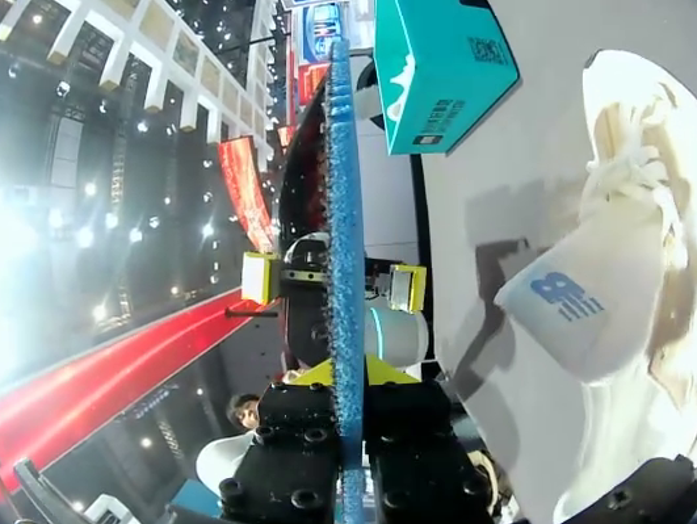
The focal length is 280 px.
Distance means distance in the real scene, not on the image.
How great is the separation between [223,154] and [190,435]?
6148mm

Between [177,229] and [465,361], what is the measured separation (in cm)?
540.1

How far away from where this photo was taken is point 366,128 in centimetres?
252.0

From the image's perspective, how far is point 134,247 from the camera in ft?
12.03

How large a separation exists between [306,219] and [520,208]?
2.52 meters

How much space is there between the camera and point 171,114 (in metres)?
4.05

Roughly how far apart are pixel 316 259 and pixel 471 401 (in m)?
0.53

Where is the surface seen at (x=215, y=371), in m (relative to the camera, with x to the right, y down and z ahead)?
(-2.935, 2.422, 5.338)

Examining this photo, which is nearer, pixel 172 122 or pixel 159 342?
pixel 159 342

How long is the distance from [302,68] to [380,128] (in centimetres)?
474.6

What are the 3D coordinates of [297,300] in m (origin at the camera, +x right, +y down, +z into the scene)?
(-0.043, 0.032, 0.228)

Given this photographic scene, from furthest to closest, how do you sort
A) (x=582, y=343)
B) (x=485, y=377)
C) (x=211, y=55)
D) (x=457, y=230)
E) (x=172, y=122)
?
(x=211, y=55)
(x=172, y=122)
(x=457, y=230)
(x=485, y=377)
(x=582, y=343)

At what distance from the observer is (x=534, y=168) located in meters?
0.27

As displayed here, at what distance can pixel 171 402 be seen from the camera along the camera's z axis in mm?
4037

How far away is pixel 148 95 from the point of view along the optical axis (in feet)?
11.01

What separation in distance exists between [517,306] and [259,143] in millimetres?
7096

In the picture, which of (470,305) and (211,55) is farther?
(211,55)

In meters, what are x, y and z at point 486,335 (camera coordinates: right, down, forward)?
(0.259, 0.140, 0.468)

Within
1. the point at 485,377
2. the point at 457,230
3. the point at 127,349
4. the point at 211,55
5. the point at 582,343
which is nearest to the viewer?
the point at 582,343

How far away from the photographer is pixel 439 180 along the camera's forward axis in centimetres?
70.2

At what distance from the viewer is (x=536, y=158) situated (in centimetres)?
25.8

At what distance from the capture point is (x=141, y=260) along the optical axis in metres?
3.80
